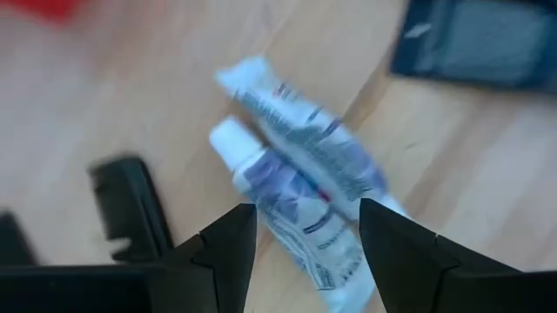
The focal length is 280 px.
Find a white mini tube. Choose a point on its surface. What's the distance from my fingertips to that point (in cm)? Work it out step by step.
Where the fingertips would meet: at (307, 208), depth ≈ 11.0 cm
White mini tube: at (316, 236), depth ≈ 11.4 cm
Forward = object depth - fingertip depth = 11.4 - 11.0 = 0.4 cm
Right of the fingertips ≈ 0.4 cm
Down from the fingertips ≈ 1.2 cm
Distance = √(forward² + right² + down²) = √(0.4² + 0.4² + 1.2²) = 1.3 cm
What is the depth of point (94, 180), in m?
0.13
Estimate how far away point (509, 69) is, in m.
0.12
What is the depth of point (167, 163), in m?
0.13
